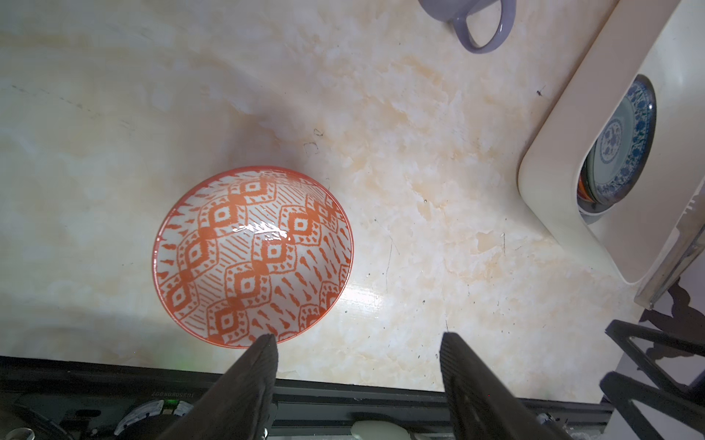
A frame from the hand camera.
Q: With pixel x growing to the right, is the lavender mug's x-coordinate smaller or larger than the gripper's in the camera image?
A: larger
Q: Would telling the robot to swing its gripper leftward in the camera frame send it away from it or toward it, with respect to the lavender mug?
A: away from it
